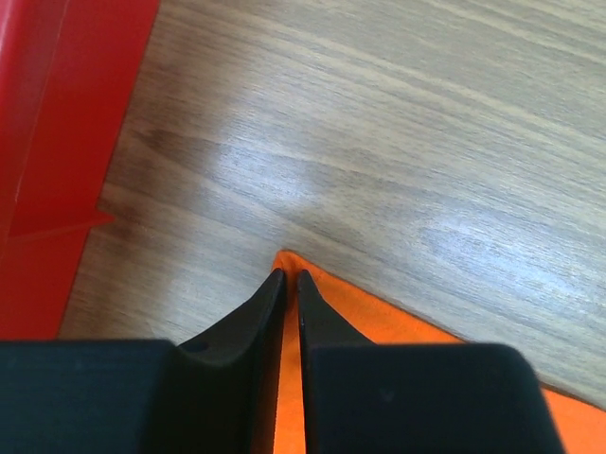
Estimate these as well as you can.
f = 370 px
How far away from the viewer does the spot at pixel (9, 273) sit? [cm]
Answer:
10.8 cm
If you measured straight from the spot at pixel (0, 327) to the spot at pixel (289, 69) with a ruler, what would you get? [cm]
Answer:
13.2 cm
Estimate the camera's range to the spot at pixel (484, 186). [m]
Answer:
0.143 m
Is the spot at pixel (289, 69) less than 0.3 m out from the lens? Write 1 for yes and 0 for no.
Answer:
1
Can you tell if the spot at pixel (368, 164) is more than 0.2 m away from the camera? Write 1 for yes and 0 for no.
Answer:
0
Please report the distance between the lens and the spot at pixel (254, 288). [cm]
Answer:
15.7 cm
